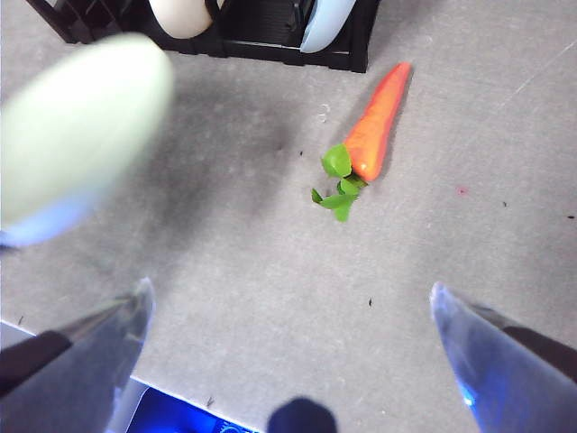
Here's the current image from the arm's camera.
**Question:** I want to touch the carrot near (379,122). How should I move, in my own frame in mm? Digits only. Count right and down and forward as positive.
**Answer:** (79, -15, 274)

